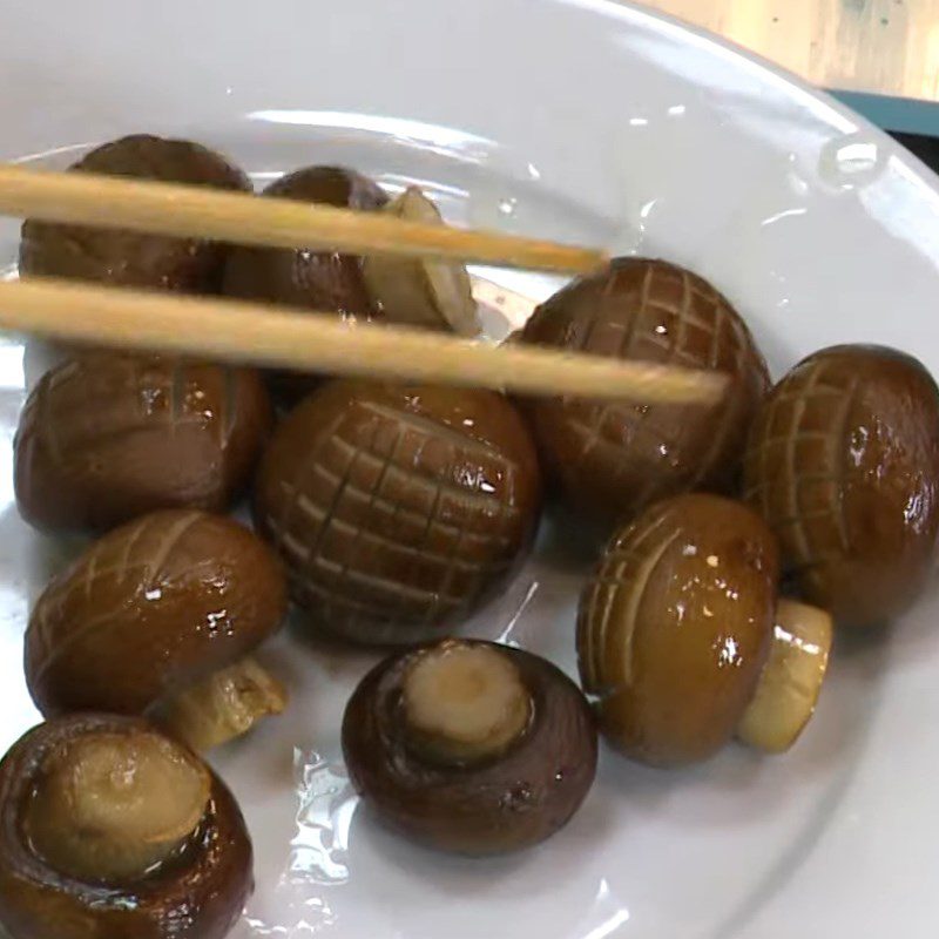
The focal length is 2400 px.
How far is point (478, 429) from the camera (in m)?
0.310
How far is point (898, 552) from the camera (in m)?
0.305
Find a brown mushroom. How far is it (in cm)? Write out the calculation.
Pixel: (397, 506)
Opposite edges: (275, 544), (535, 461)
Span in pixels = sqrt((535 - 275)**2 + (544 - 461)**2) = 273 px
Physical span ~ 3.5 cm
Distance from the camera = focal length * physical span / span in pixels = 2400 * 3.5 / 273 = 30.8 cm
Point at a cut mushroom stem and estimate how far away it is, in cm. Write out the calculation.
Pixel: (116, 804)
Opposite edges: (29, 835), (208, 771)
Span in pixels = sqrt((208 - 29)**2 + (835 - 771)**2) = 190 px
Physical span ~ 2.2 cm
Distance from the camera = focal length * physical span / span in pixels = 2400 * 2.2 / 190 = 27.8 cm
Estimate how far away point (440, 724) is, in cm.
28.8
